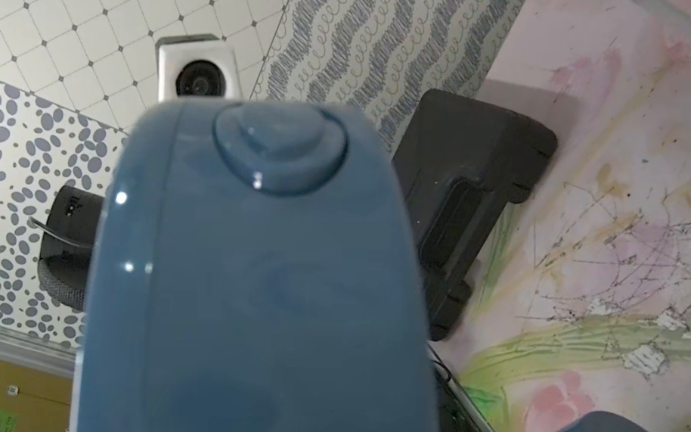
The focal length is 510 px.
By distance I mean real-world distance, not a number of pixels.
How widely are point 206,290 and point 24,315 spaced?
0.746 meters

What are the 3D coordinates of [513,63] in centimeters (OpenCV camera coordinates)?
(18.0, -15.9, 64.8)

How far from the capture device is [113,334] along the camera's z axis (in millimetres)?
56

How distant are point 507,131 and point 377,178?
1.545ft

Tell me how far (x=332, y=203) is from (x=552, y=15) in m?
0.619

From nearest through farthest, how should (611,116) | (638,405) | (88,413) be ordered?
1. (88,413)
2. (638,405)
3. (611,116)

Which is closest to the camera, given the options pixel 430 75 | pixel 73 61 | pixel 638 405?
pixel 638 405

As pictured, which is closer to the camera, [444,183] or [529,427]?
[529,427]

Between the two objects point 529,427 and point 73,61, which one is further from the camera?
point 73,61

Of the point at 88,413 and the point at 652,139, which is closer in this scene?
the point at 88,413

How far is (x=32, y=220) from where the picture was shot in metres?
0.607

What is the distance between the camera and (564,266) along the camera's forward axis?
0.492m

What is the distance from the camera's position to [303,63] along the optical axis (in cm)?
65.9

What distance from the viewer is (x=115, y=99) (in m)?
0.595

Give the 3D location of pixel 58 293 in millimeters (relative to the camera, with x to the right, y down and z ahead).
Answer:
(-185, 46, 294)

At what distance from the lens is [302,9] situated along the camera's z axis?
2.095 ft

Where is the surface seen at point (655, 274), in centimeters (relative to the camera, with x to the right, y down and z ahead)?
(21.7, 4.2, 42.3)

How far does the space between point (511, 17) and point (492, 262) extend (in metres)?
0.330

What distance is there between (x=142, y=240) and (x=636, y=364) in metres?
0.429

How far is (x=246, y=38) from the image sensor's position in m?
0.626

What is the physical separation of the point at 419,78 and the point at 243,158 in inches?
26.49

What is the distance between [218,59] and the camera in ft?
0.701

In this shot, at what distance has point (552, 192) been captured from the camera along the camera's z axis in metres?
0.534
